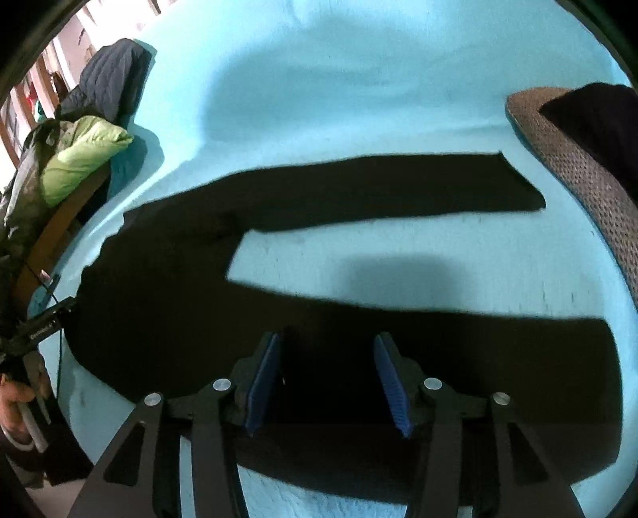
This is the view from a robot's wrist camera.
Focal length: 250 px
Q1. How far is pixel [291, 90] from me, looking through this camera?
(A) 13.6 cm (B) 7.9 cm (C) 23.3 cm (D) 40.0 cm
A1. (D) 40.0 cm

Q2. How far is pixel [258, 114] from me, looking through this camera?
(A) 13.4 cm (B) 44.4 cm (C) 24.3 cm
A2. (B) 44.4 cm

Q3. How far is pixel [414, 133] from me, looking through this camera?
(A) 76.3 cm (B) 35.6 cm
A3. (B) 35.6 cm

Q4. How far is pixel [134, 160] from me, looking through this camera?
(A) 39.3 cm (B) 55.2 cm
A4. (B) 55.2 cm

